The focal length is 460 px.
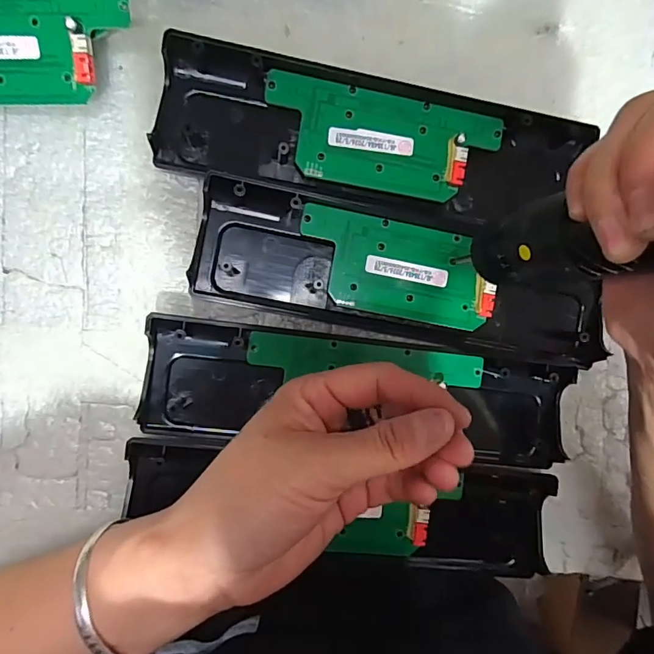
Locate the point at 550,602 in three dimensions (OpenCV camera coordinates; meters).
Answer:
(0.442, 0.545, 0.906)

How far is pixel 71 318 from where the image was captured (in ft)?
0.845

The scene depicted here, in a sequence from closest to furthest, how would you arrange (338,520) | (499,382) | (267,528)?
(267,528) → (338,520) → (499,382)

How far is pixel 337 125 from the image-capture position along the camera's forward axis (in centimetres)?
26.0

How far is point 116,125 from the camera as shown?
0.844 feet

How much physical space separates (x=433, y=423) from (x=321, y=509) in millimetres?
52

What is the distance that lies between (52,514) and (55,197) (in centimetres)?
17.7

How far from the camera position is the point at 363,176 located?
263mm

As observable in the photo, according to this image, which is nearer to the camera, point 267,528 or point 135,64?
point 267,528

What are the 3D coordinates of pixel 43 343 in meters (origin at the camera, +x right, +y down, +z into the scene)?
(-0.159, 0.009, 0.256)

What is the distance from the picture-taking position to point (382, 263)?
10.47 inches

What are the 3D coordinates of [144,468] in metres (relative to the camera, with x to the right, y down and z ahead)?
(-0.105, 0.081, 0.263)

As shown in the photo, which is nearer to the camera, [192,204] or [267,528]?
[267,528]

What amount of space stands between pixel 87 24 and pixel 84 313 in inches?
5.84

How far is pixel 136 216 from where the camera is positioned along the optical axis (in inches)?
10.19

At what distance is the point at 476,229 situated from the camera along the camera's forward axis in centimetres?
27.5

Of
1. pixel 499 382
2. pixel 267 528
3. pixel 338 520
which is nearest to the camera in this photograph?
pixel 267 528

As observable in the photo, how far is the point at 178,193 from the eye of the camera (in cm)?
26.2

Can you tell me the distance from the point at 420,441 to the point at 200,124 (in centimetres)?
20.9

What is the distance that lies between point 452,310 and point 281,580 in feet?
0.554

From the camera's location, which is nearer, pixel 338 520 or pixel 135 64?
pixel 338 520

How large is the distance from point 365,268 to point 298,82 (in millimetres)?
110

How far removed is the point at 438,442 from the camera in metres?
0.173
